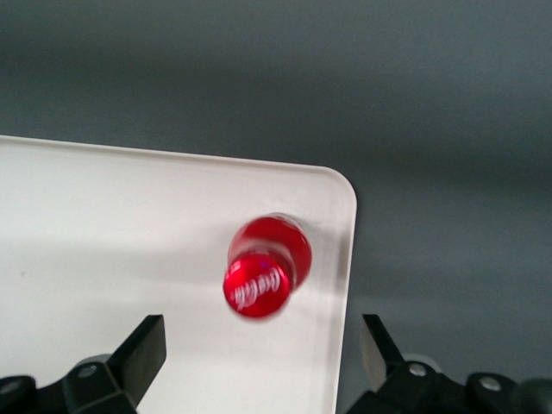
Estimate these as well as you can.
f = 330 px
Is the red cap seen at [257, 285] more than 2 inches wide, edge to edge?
nope
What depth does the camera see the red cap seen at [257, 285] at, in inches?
about 5.3 inches
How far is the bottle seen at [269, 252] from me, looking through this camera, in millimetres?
about 141 millimetres
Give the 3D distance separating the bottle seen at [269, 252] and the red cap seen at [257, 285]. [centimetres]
about 1.5 centimetres
